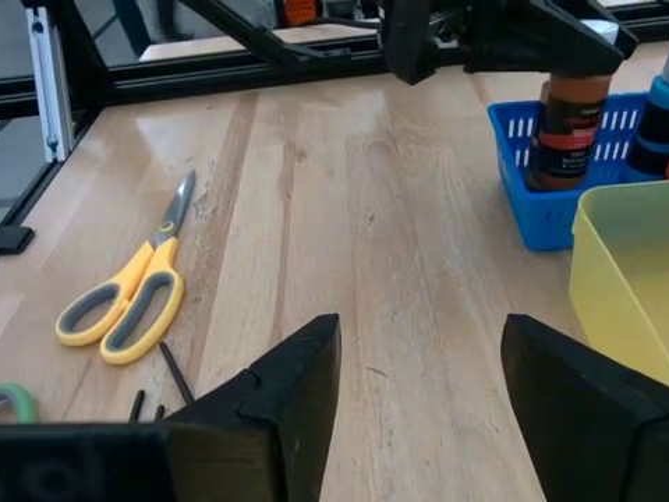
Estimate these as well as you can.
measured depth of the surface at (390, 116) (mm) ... 448
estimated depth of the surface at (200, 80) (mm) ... 533
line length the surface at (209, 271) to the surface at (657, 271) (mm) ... 296
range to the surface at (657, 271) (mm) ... 264
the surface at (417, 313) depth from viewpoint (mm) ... 275
